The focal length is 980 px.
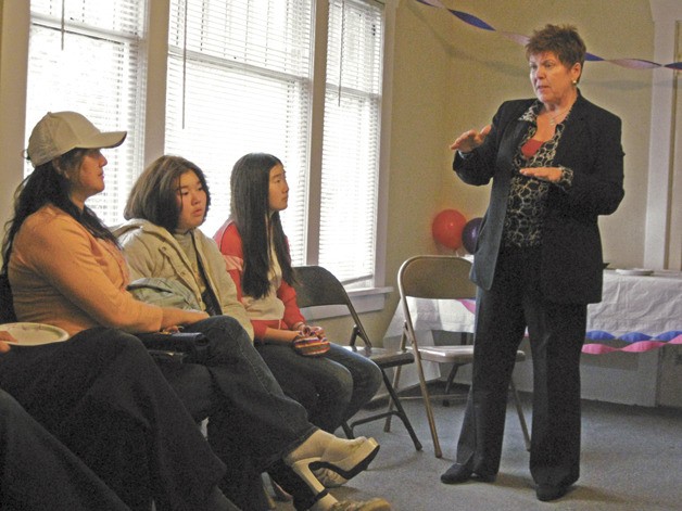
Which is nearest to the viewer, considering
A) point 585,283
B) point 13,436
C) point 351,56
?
point 13,436

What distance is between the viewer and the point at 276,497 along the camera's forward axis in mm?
3367

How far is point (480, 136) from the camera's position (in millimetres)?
3404

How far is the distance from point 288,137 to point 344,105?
0.56 meters

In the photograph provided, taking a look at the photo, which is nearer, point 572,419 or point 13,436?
point 13,436

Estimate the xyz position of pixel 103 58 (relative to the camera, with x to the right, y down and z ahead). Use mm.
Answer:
(-860, -716, 3555)

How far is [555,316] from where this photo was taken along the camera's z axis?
336 centimetres

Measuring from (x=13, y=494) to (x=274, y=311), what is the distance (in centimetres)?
153

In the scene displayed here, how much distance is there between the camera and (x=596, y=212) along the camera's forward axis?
3.31 metres

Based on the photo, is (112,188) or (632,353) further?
(632,353)

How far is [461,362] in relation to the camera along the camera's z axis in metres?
4.14

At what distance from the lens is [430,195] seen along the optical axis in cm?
589

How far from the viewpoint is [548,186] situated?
3354mm

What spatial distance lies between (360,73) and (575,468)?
2.53 metres

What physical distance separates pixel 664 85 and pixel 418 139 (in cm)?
138

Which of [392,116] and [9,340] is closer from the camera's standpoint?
[9,340]

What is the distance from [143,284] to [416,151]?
3.11 meters

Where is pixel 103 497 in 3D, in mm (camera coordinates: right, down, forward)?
(-511, 521, 2111)

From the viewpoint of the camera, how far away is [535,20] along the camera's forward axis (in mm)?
5750

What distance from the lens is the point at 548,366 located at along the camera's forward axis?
340 centimetres

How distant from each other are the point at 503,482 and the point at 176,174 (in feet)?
5.39

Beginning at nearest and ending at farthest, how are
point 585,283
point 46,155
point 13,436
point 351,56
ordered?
point 13,436 → point 46,155 → point 585,283 → point 351,56

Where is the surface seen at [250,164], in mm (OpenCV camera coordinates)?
(-318, -320, 3436)
